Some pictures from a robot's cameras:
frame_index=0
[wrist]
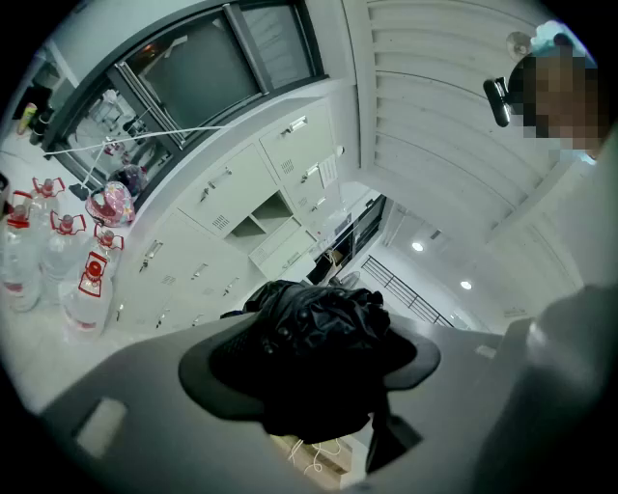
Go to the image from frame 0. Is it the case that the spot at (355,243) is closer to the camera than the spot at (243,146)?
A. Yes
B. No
B. No
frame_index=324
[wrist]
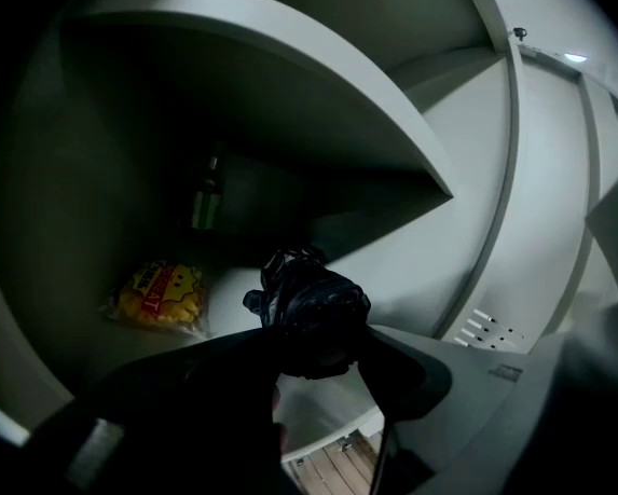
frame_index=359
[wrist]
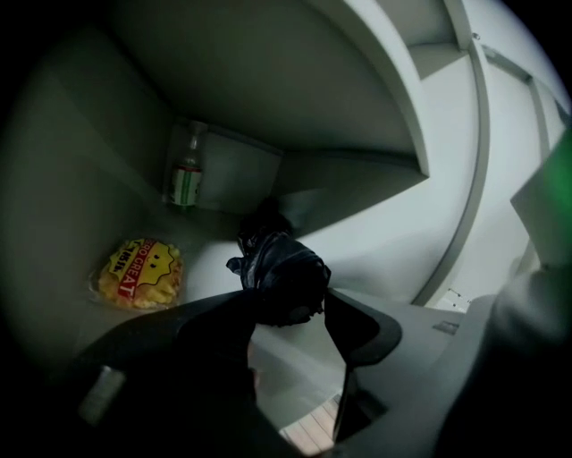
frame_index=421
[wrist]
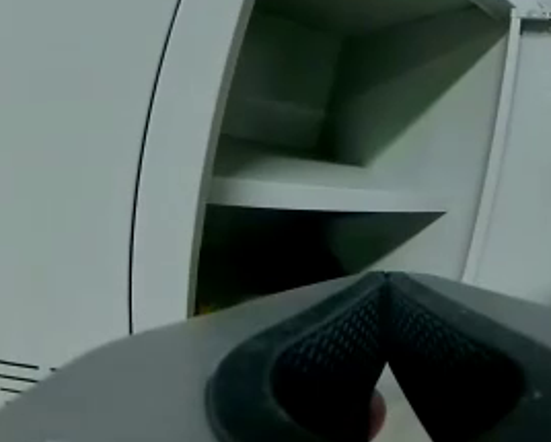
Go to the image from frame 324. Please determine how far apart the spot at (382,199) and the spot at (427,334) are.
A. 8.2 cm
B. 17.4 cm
B. 17.4 cm
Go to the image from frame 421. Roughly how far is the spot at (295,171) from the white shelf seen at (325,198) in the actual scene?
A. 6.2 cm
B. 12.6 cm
A. 6.2 cm
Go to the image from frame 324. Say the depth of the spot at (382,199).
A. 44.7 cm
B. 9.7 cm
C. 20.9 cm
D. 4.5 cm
C. 20.9 cm
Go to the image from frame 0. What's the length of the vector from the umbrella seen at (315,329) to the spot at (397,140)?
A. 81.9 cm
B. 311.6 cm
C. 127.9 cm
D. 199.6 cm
D. 199.6 cm
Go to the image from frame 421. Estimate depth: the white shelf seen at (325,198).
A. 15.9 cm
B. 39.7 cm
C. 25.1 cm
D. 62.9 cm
C. 25.1 cm
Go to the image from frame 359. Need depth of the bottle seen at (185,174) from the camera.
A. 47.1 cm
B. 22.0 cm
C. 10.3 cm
B. 22.0 cm
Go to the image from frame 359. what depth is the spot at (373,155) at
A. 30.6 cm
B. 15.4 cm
B. 15.4 cm
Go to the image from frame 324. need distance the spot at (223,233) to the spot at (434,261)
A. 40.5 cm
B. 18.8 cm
A. 40.5 cm
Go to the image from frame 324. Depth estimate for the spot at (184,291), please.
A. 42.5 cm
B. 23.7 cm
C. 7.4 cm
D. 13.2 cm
D. 13.2 cm
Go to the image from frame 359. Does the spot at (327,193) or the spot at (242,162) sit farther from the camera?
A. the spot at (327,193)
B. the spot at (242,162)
B. the spot at (242,162)
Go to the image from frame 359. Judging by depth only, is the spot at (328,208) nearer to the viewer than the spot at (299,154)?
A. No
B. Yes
B. Yes
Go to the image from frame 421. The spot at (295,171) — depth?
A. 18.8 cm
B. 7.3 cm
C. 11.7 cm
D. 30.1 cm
D. 30.1 cm
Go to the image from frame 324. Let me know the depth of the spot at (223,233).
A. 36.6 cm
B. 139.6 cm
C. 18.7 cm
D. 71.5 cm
A. 36.6 cm
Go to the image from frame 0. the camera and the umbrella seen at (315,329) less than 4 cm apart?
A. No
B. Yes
A. No
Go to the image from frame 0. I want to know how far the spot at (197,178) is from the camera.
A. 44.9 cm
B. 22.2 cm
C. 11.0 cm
A. 44.9 cm
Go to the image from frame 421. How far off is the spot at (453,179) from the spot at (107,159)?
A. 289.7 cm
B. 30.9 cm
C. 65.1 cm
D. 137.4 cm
B. 30.9 cm
